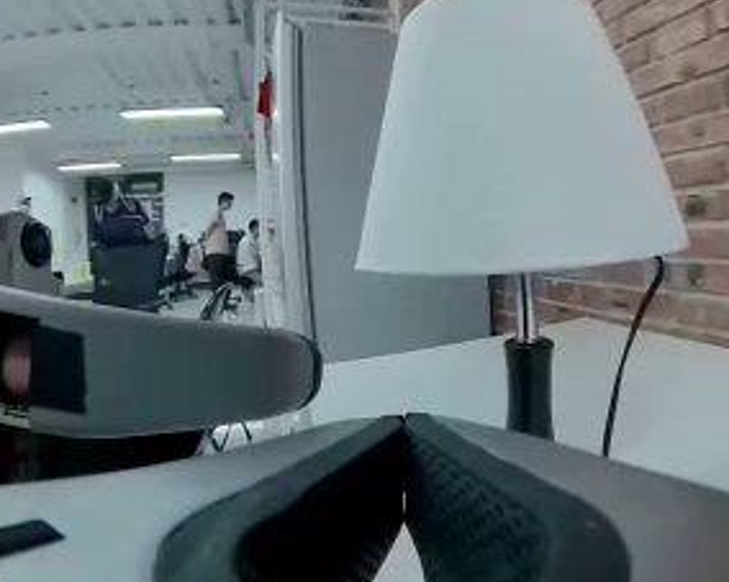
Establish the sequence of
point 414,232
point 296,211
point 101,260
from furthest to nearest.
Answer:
point 101,260, point 296,211, point 414,232

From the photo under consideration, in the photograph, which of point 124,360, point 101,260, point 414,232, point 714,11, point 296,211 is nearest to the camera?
point 124,360

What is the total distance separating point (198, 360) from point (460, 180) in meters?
0.139

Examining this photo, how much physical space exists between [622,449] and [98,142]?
17.345ft

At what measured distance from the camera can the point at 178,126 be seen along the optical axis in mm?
3837

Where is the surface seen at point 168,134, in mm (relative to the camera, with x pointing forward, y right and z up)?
(3843, -2201, 1650)

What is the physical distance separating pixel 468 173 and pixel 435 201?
2.2 centimetres

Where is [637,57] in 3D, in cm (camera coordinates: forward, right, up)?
(52.2, 49.8, 41.5)

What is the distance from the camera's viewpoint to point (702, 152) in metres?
0.456

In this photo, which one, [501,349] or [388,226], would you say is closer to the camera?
[388,226]

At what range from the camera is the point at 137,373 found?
83mm

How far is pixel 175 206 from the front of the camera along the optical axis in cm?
417.6

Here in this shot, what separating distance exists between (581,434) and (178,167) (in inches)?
185.79

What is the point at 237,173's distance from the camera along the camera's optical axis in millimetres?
4147

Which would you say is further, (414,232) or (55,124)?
(55,124)

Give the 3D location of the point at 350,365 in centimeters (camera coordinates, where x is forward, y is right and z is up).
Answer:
(66.4, -2.5, -12.7)

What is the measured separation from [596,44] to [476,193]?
0.113m

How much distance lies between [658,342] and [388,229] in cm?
61.4

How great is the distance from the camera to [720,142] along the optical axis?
421 millimetres

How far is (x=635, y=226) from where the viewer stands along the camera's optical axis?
0.149 m

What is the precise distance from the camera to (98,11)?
2409mm

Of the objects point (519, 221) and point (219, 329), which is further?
point (519, 221)

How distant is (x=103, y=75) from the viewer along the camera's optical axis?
3.336 m
